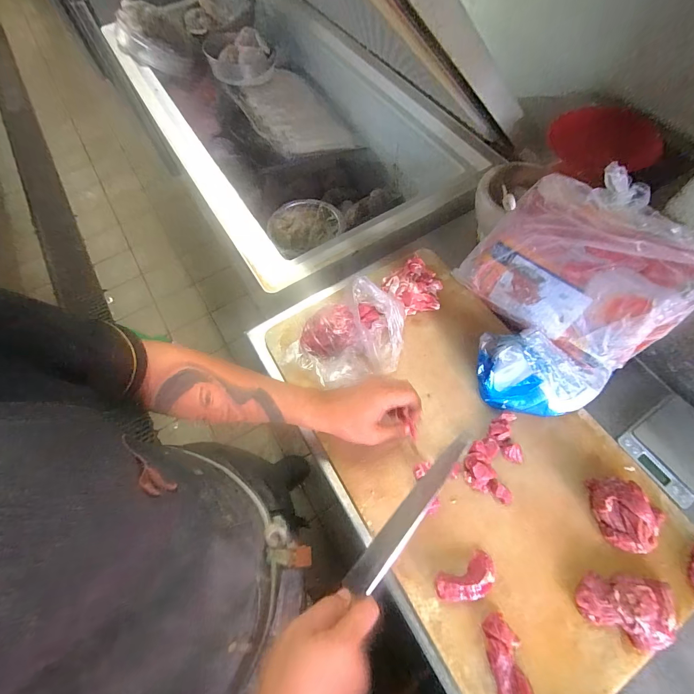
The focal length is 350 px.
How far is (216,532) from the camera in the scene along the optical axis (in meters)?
0.325

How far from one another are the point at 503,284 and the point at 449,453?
0.306m

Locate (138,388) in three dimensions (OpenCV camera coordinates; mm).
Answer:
(-228, 45, 383)

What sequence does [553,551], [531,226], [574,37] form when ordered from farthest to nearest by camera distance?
[574,37] → [531,226] → [553,551]

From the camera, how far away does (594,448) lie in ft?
1.594

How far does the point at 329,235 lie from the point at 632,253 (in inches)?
23.02

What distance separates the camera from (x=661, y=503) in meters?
0.457

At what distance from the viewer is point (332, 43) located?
1098mm

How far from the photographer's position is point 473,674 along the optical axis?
0.386m

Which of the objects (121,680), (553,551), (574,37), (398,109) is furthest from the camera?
(398,109)

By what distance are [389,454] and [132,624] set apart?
0.325 metres

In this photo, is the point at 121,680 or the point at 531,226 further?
the point at 531,226

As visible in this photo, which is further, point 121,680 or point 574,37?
point 574,37

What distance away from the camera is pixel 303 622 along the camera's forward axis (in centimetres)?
33.0

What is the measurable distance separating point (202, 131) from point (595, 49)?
3.976 ft

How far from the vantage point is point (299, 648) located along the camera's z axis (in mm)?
317

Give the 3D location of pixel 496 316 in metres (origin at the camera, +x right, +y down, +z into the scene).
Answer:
(0.257, -0.053, 0.593)

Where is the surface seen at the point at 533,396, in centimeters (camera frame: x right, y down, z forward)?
(26.3, 6.9, 48.9)

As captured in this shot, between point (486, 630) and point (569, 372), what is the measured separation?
34.5 centimetres

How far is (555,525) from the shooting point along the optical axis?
44.7 centimetres

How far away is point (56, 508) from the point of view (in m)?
0.188

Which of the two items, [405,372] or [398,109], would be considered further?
[398,109]

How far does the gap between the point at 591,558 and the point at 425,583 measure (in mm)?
205
